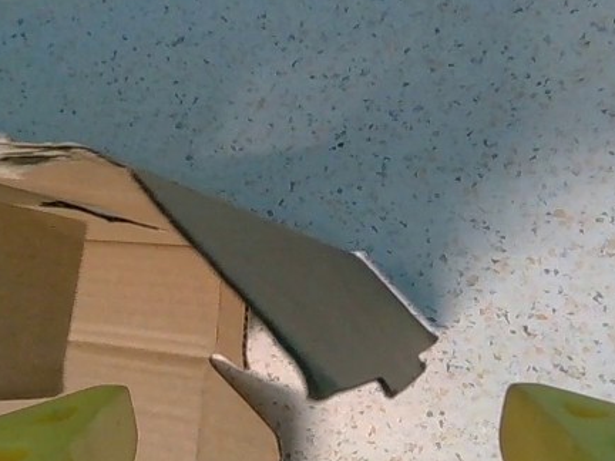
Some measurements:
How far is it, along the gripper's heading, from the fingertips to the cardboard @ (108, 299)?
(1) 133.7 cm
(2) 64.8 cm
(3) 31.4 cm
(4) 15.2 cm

4

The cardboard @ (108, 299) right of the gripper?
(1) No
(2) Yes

1

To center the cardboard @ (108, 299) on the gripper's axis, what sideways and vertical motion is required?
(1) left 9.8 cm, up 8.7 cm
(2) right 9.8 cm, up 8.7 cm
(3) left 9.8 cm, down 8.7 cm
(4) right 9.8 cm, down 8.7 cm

3

